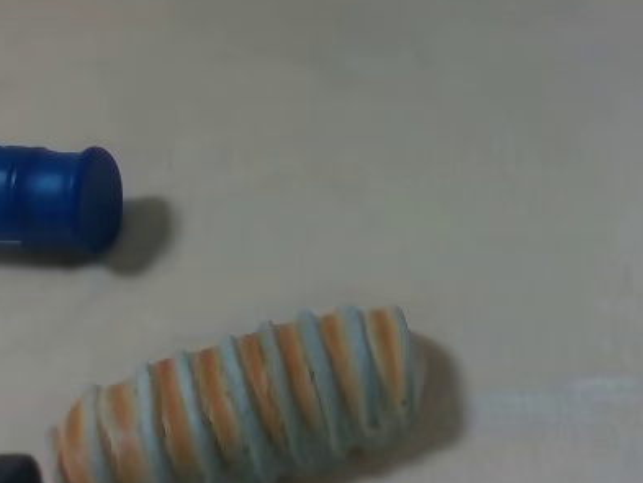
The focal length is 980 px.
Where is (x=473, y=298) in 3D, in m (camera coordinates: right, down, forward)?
(0.072, 0.027, 0.462)

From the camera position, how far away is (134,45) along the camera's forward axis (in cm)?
63.9

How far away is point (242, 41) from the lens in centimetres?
62.7

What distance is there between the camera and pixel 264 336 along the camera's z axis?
41.8 centimetres

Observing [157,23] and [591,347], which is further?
[157,23]

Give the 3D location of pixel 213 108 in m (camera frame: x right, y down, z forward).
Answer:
(-0.063, -0.078, 0.585)

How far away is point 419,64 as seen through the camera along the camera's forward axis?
23.17 inches

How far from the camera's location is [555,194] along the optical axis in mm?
500

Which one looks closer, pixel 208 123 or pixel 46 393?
pixel 46 393

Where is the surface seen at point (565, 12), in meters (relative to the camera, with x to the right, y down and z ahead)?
(0.151, -0.142, 0.604)

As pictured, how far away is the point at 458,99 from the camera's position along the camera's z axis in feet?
1.84

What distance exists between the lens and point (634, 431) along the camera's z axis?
1.324 feet

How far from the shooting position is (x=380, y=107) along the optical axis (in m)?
0.57

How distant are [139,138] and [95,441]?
231 mm

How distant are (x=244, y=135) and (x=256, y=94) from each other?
3.7 centimetres

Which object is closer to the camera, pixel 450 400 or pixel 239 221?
pixel 450 400

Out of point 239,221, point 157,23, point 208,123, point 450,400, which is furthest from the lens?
point 157,23

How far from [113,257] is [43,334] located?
0.175 feet

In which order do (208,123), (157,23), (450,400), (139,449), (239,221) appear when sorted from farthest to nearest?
1. (157,23)
2. (208,123)
3. (239,221)
4. (450,400)
5. (139,449)

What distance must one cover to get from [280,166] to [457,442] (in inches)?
7.80

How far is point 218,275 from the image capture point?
49.4 centimetres

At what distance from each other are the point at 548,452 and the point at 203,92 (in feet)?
1.01

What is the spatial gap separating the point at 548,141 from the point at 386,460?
20.9 centimetres
